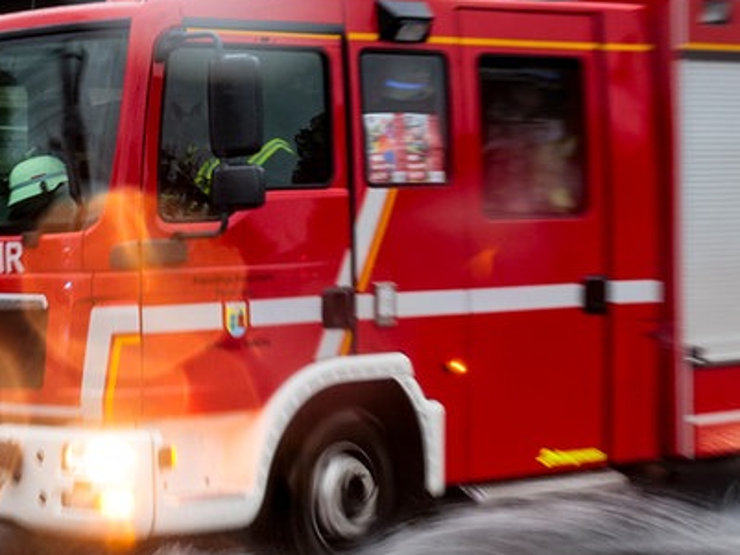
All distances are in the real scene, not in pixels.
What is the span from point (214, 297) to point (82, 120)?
847mm

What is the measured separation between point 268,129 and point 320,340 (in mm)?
870

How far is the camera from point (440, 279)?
27.1 feet

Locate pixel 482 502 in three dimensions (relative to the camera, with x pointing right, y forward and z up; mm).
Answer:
(487, 8414, -974)

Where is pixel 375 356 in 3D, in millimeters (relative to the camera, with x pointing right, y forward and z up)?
(23, 7985, -326)

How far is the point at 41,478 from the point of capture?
743cm

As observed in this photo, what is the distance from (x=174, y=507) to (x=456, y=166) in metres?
2.00

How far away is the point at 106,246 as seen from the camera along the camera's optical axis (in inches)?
288

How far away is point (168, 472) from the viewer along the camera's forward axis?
735 centimetres

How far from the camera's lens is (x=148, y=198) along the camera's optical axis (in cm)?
737

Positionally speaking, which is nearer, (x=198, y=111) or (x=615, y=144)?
(x=198, y=111)

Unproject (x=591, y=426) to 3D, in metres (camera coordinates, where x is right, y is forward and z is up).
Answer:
(1.01, 8.85, -0.68)

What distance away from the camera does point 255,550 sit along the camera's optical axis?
7930 millimetres

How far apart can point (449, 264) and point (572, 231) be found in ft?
2.47

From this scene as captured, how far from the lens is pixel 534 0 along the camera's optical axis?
885 cm

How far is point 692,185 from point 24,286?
329 centimetres

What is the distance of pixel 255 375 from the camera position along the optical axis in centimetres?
763

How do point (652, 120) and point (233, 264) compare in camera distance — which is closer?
point (233, 264)

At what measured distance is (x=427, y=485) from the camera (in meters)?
8.21

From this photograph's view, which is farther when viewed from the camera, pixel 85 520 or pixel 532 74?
pixel 532 74

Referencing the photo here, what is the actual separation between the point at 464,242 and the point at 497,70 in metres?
0.80
